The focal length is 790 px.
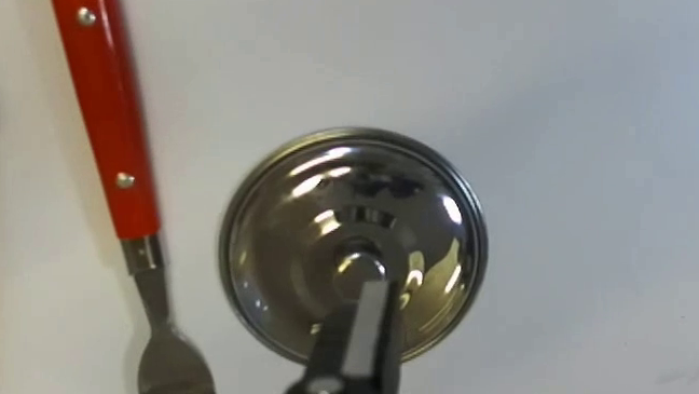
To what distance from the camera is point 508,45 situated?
261 mm

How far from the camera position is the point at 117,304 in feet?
0.948

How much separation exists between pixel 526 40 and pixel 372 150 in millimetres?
63

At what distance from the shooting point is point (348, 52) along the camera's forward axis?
0.262 meters

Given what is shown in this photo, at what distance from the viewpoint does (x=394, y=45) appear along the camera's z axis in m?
0.261

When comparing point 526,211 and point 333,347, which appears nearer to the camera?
point 333,347

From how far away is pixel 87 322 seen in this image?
291mm

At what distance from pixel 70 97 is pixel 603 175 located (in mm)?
179

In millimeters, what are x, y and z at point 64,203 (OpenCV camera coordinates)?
(-93, 2, 277)

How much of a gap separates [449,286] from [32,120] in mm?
145

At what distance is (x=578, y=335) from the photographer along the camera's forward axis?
0.296 metres

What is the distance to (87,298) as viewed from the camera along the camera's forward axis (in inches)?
11.34

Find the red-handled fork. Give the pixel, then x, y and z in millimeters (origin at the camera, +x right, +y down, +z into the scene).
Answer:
(134, 200), at (-67, 1, 264)

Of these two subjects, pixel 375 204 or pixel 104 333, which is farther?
pixel 104 333

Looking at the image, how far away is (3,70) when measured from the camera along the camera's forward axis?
10.38 inches

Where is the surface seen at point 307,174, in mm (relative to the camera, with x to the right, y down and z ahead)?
(-13, -7, 266)

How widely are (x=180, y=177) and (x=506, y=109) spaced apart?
0.111m
